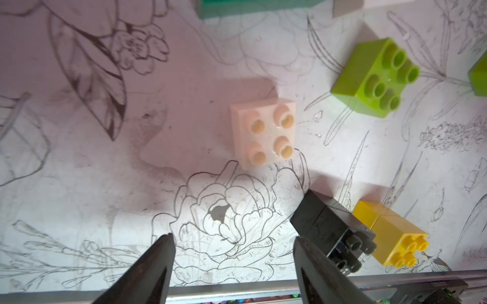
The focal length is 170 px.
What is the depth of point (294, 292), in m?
0.19
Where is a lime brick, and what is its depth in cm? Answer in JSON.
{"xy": [379, 71], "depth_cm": 9.5}
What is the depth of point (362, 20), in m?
0.10
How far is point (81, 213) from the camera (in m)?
0.10
